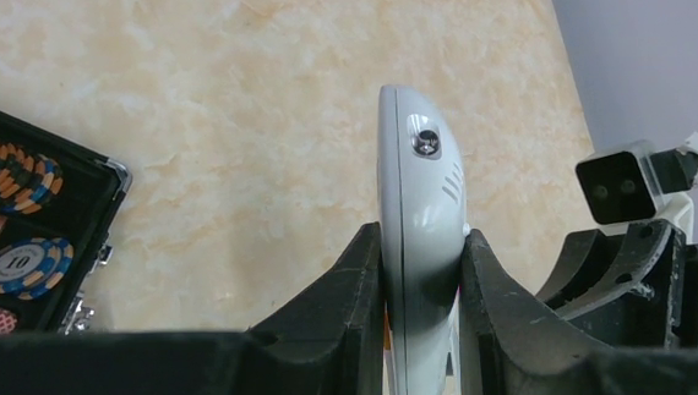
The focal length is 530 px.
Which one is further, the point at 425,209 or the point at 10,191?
the point at 10,191

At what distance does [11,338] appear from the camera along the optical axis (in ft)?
0.126

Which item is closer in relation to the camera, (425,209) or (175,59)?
(425,209)

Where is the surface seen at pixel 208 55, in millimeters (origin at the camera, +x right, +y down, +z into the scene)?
(-118, -122, 466)

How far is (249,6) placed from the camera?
0.501 metres

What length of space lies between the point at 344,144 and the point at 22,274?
28.2cm

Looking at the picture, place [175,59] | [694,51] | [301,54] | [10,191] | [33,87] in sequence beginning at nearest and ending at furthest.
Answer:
[10,191]
[33,87]
[175,59]
[301,54]
[694,51]

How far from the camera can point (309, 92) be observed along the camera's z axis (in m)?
0.516

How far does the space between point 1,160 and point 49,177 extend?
0.99 inches

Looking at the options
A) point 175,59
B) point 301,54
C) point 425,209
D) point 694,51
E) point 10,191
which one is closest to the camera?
point 425,209

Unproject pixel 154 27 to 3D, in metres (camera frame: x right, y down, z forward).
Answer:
(-0.156, -0.139, 0.447)

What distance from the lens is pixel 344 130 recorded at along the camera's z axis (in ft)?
1.731

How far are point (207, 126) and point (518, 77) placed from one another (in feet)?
1.497

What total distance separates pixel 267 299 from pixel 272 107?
0.558 feet

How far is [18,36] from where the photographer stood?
39.2cm

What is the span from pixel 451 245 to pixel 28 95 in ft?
1.215

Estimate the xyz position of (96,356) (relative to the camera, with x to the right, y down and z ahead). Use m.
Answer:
(-0.016, 0.010, 0.036)

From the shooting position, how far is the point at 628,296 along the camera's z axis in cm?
22.2

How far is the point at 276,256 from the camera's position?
458mm

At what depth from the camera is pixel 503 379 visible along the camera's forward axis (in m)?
0.066

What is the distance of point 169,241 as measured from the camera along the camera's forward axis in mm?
416

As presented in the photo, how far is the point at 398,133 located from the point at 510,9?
724 millimetres

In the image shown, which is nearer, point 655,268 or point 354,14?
point 655,268
